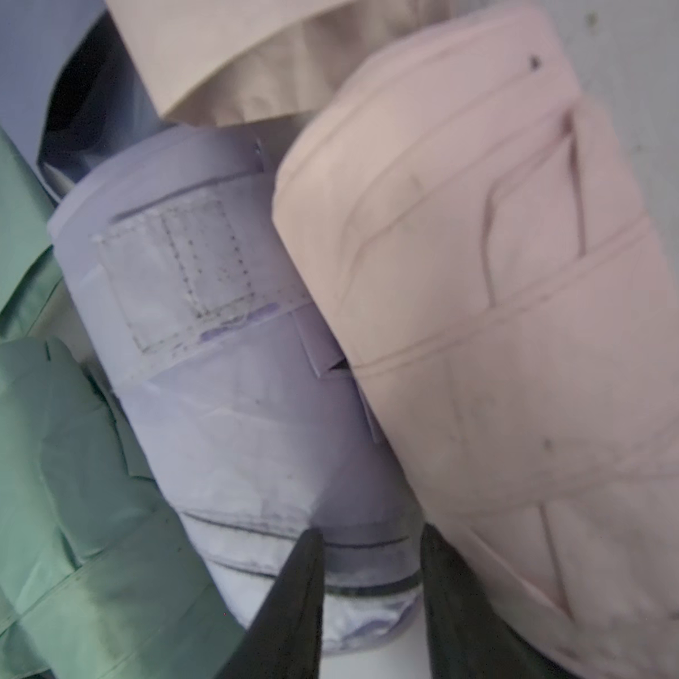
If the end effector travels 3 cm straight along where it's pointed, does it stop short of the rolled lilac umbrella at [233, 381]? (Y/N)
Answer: N
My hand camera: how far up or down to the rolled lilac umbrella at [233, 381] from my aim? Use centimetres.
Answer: up: 3.6 cm
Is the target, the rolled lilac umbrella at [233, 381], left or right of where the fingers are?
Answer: left
